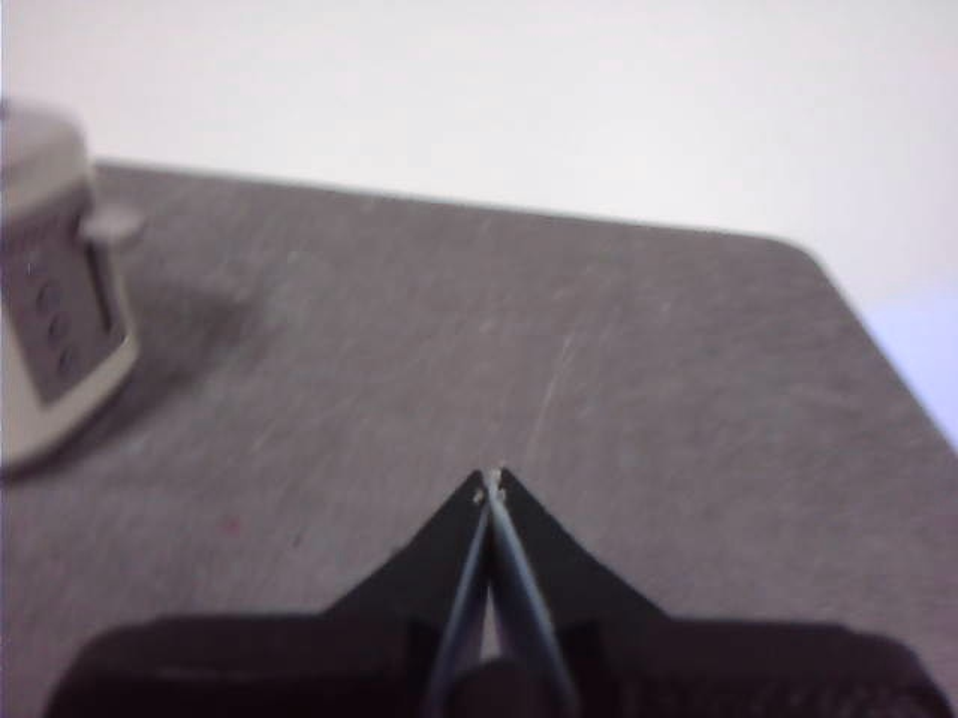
How far is the toaster near (53, 299) beyond where the jaws currently end, along the gripper axis?
[1] 24.1cm [2] 11.4cm
1
What lateral offset do the fingertips have to make up to be aligned with the toaster near (53, 299)?
[1] left: 23.1cm [2] right: 23.1cm
1
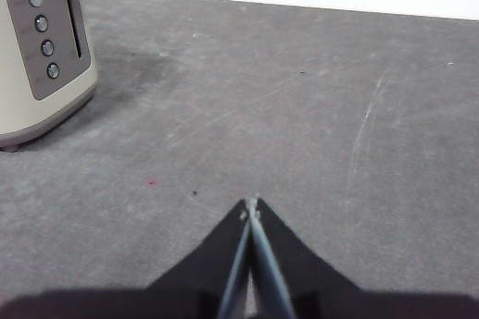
How far is the toaster near (7, 30) beyond where the jaws currently end, along the gripper axis?
[1] 10.5cm [2] 21.4cm [3] 5.2cm [4] 43.6cm
2
What lateral offset do the fingertips have to make up to be aligned with the toaster near (7, 30)?
[1] left: 18.1cm [2] right: 18.1cm
1
